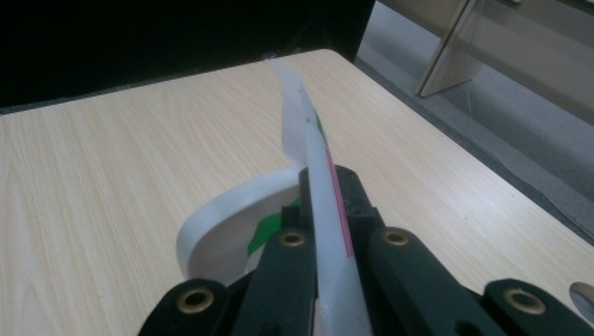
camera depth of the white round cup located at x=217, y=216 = 11.9 cm
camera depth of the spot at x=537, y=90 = 135.0 cm
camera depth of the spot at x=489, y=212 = 38.8 cm
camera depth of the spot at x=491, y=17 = 135.0 cm
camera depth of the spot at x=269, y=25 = 89.0 cm
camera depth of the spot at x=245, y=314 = 5.0 cm
